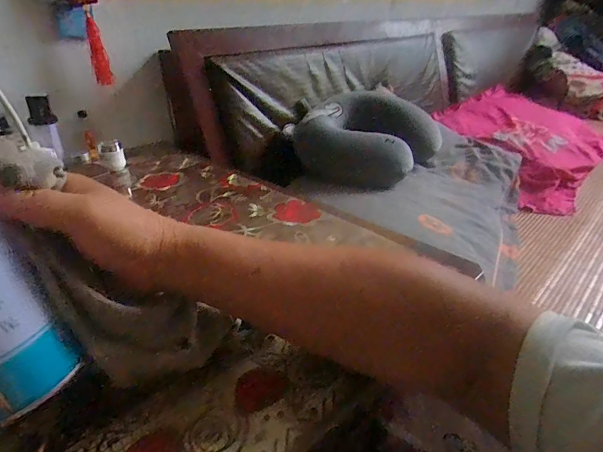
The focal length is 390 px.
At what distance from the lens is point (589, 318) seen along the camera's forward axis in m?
0.567

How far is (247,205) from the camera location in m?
0.522

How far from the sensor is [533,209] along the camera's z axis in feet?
2.883

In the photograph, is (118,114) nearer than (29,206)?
No

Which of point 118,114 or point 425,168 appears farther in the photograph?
point 425,168

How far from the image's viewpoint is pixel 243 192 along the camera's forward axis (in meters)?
0.565

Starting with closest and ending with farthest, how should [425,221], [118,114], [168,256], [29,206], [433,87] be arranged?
[29,206] → [168,256] → [425,221] → [118,114] → [433,87]

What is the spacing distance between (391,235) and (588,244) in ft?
1.761

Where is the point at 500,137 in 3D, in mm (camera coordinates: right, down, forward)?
(535, -238, 1037)

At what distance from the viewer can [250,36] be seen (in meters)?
0.771

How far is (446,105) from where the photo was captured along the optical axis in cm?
128.8

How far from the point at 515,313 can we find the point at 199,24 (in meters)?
0.827

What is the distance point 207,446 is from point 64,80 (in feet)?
2.287

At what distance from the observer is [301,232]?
456 mm

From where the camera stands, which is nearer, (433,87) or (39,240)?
(39,240)

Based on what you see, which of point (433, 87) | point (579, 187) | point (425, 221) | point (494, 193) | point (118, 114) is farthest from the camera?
point (433, 87)

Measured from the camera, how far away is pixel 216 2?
2.671 ft

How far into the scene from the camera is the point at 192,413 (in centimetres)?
25.0

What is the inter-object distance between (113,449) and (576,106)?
177.0 centimetres

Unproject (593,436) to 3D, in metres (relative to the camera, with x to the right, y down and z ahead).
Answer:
(0.144, 0.104, 0.190)

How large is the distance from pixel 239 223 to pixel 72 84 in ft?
1.518

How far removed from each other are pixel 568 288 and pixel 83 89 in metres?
0.901

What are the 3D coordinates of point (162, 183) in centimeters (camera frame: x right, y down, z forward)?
(-22.1, -6.8, 61.0)
